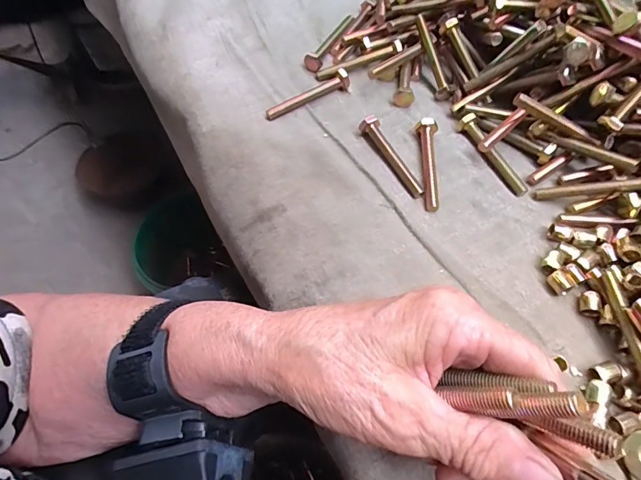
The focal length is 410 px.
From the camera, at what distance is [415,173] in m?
0.268

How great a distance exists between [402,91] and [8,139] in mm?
1095

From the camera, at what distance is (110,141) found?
2.858ft

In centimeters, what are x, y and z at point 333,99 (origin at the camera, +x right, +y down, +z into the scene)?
(1.0, -10.3, 30.1)

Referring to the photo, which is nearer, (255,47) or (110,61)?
(255,47)

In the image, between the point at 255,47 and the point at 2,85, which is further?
the point at 2,85

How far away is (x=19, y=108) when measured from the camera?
40.30 inches

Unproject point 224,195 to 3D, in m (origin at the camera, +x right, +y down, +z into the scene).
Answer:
(-0.063, -0.030, 0.272)

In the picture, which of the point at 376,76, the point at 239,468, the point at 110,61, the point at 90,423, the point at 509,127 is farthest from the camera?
the point at 110,61

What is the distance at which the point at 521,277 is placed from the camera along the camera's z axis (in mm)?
230

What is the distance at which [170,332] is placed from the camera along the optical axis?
190 mm

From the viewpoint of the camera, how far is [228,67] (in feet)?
1.052

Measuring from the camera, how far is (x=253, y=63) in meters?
0.322

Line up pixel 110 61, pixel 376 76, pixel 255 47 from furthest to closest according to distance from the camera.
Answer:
1. pixel 110 61
2. pixel 255 47
3. pixel 376 76

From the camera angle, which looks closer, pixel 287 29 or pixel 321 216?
pixel 321 216

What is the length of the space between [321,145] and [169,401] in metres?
0.177

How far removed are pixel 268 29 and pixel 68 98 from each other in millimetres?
876

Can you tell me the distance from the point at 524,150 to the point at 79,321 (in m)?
0.288

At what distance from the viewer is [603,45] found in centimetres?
24.4

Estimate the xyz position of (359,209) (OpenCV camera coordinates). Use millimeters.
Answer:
(24, -18, 251)

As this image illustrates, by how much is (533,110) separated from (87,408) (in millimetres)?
304

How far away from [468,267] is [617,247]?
0.079m

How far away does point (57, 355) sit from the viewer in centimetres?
21.6
